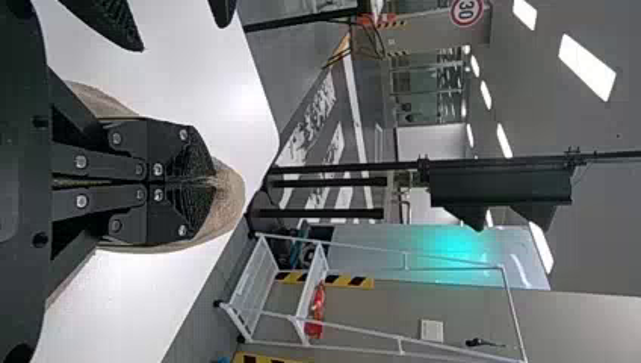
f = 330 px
camera-to-point at (541, 223) distance (feet) = 6.1
far object the point at (560, 94) vs the point at (418, 268) = point at (560, 94)
the point at (442, 150) camera distance (feet) = 28.3
distance between the point at (560, 94) and the point at (541, 223) (feet) = 10.4
proximity winner the point at (392, 285) vs the point at (600, 271) = point at (392, 285)
distance the point at (418, 268) to the point at (442, 150) (feet) = 23.2
the point at (387, 322) camera depth (feet) = 6.5
